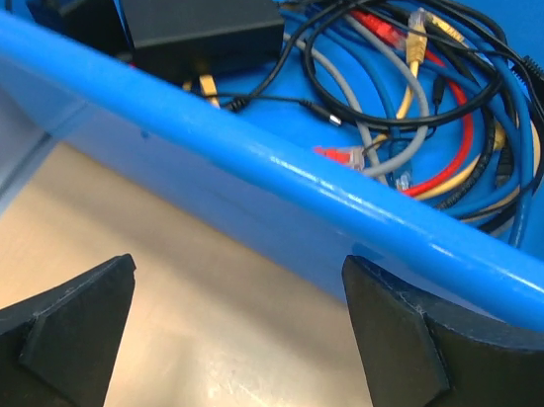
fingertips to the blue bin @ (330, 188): 2.2 inches
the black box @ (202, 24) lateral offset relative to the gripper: 1.1 inches left
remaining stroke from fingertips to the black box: 7.0 inches
